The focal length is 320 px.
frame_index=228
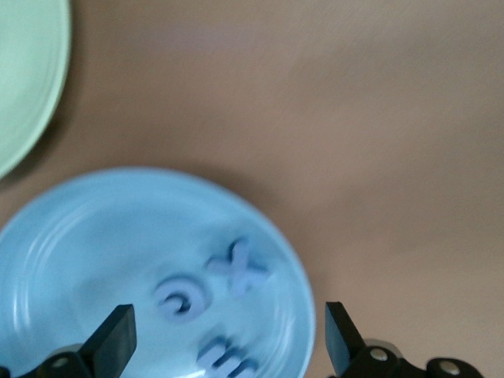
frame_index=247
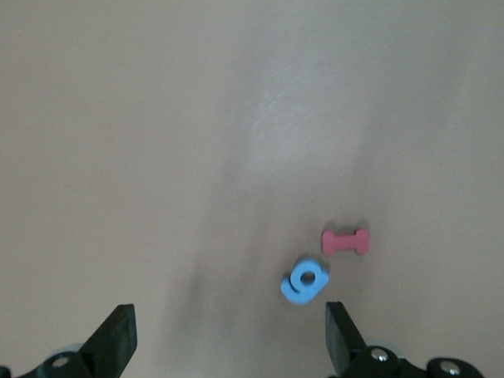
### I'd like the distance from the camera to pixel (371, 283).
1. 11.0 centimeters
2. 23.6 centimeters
2

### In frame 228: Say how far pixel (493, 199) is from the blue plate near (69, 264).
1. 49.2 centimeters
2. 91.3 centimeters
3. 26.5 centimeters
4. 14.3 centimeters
3

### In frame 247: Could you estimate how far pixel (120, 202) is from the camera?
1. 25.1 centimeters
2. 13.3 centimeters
1

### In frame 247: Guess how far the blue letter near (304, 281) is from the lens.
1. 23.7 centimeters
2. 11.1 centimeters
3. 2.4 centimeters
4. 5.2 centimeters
1

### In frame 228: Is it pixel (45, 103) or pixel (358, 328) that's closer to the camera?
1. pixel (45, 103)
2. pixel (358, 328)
1

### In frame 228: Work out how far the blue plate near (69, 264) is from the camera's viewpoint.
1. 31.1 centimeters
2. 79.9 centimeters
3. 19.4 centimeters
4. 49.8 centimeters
3

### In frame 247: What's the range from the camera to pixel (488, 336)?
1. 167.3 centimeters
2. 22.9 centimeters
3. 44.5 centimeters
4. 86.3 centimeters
2

